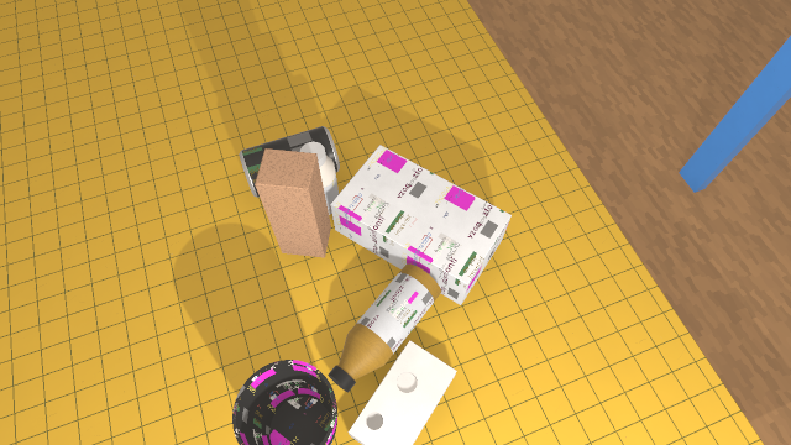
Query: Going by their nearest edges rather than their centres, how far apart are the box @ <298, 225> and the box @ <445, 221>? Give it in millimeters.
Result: 6
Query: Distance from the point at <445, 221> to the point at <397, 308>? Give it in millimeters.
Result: 121
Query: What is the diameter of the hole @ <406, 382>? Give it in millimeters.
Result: 23
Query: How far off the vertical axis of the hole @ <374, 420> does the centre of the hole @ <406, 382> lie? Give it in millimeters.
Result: 54
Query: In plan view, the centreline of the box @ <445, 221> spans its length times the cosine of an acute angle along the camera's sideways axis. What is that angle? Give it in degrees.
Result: 33
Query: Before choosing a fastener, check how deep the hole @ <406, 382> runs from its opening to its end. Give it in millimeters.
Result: 4
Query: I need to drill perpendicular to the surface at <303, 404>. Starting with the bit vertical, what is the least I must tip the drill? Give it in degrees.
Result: 0
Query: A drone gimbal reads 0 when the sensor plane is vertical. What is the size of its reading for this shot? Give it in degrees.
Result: 61
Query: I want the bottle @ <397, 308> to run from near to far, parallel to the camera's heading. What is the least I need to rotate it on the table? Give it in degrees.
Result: 37
